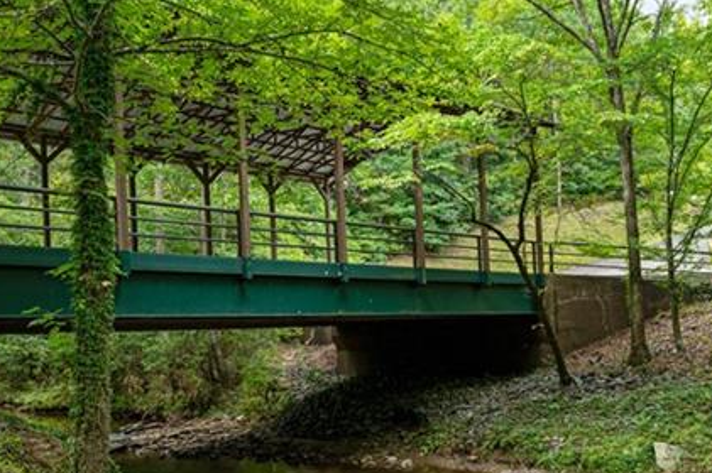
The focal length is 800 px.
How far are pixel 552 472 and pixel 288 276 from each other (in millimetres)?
5624

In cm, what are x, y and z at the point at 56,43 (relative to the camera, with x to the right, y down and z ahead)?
(-210, -132, 571)

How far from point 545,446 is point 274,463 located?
566 cm

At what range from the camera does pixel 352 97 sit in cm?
671

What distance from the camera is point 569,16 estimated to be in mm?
18884

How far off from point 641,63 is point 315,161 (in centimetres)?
825

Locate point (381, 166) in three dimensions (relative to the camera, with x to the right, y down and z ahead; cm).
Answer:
(80, -220, 2716)

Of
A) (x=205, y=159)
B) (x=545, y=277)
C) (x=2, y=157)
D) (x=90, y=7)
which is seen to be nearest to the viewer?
(x=90, y=7)

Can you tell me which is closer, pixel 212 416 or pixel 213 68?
pixel 213 68

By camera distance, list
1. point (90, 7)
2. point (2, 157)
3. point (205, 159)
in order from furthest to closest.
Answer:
point (2, 157) > point (205, 159) > point (90, 7)

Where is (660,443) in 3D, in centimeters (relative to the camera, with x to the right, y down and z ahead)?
(471, 326, 1228)

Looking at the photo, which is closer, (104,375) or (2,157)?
(104,375)

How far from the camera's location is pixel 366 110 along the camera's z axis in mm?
7063

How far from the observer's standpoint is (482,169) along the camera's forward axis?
17.4 meters

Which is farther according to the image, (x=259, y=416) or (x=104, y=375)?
(x=259, y=416)

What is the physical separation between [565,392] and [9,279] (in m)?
10.8

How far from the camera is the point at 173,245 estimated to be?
2949 cm

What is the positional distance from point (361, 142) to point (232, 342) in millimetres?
10366

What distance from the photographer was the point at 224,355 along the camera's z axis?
2193 centimetres

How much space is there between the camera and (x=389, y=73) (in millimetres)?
6369

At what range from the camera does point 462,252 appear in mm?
29312

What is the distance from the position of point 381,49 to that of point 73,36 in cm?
226

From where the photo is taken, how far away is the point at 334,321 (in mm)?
15610
